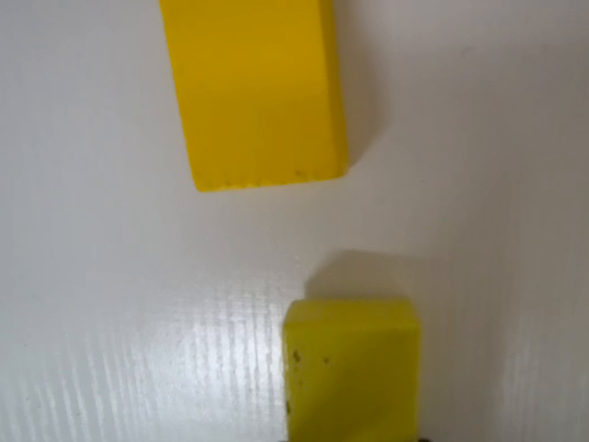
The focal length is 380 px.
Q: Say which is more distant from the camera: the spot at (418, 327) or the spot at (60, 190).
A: spot at (60, 190)
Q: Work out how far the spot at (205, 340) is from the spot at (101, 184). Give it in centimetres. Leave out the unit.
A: 4.4
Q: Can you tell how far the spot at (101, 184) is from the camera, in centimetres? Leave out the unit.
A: 10.0
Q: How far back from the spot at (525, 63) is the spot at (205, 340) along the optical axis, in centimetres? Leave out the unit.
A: 2.8
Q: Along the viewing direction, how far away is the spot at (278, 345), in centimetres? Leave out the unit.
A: 10.0
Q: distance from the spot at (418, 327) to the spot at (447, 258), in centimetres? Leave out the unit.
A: 2.1
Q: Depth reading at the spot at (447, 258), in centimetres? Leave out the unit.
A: 8.6
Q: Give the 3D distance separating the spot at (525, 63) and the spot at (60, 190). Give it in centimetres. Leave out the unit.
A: 11.0
